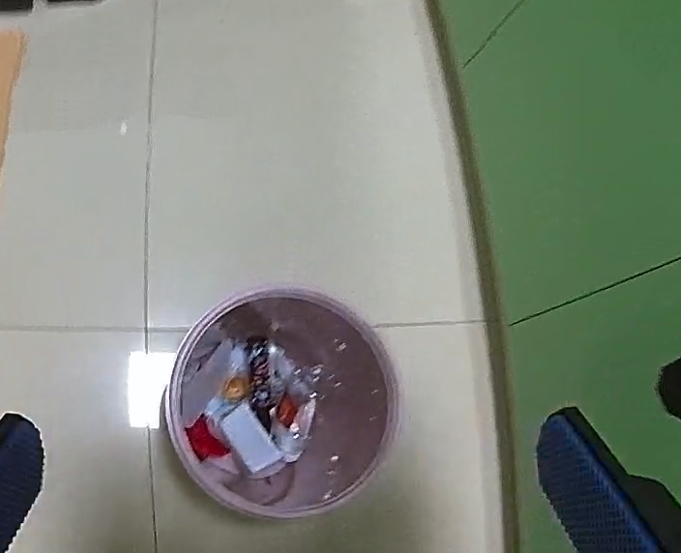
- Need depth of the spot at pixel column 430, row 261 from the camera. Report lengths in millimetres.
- It's 832 millimetres away.
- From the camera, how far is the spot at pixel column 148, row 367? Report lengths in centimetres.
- About 67.5 centimetres from the camera.
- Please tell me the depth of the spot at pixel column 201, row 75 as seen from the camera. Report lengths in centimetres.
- About 79.8 centimetres from the camera.
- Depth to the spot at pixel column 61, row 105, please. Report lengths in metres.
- Depth: 0.722 metres.
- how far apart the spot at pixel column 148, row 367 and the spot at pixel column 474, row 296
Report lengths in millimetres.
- About 457 millimetres.
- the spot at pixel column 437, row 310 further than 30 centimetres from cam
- Yes.
